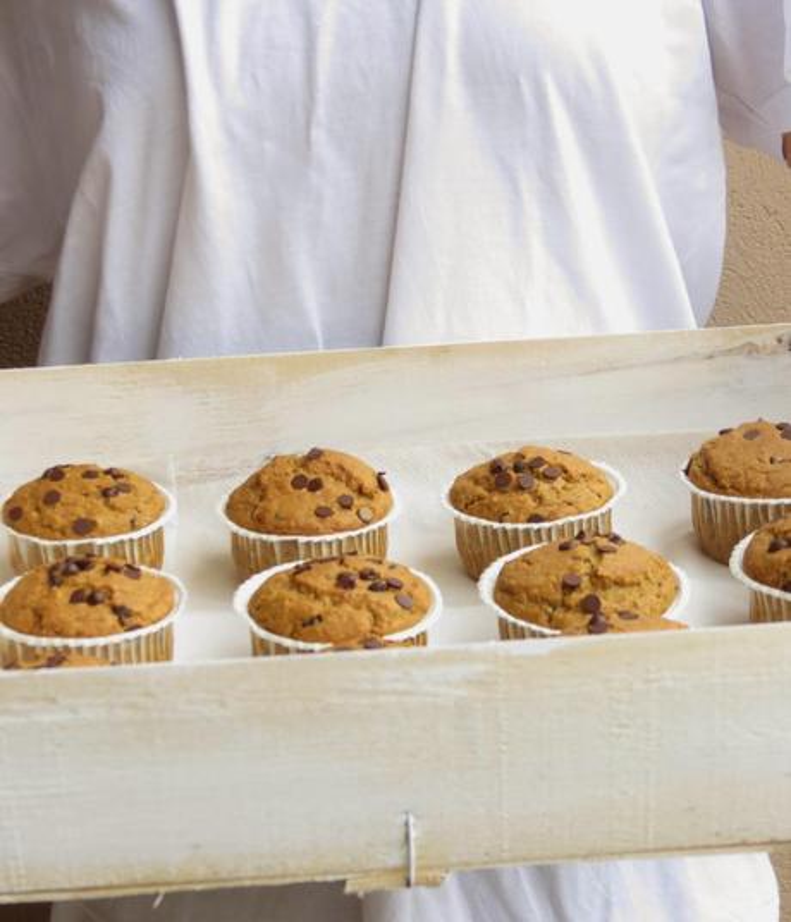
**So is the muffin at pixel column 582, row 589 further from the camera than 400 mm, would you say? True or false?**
True.

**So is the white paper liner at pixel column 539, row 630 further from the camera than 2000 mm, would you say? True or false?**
False.

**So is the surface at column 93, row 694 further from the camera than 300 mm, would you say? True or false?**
True.

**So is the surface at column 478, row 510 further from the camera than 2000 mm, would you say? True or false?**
False.

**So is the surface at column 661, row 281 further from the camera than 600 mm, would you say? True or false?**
True.

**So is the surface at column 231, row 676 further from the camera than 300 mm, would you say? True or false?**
True.

